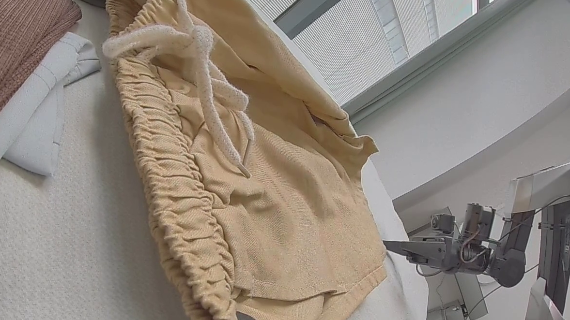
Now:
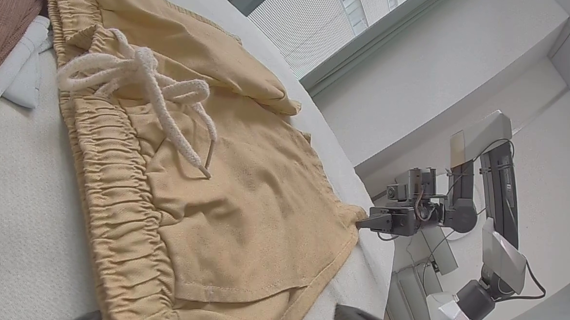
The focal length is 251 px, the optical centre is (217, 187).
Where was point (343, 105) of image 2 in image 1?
[384, 135]
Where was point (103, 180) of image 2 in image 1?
moved
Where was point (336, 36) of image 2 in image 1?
[380, 63]
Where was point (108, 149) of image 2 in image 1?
moved
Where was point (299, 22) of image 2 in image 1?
[344, 48]
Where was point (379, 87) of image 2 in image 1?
[422, 119]
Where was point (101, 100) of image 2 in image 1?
moved
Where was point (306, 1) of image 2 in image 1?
[352, 27]
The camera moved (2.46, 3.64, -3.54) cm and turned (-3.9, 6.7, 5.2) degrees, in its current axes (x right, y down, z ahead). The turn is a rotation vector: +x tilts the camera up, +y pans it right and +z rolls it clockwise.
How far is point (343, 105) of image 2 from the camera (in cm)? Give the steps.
In image 1: (384, 135)
Lens distortion: too large to triangulate
Estimated depth ≈ 201.0 cm
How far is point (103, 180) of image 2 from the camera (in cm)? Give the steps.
In image 1: it moved, so can't triangulate
Estimated depth ≈ 10.1 cm
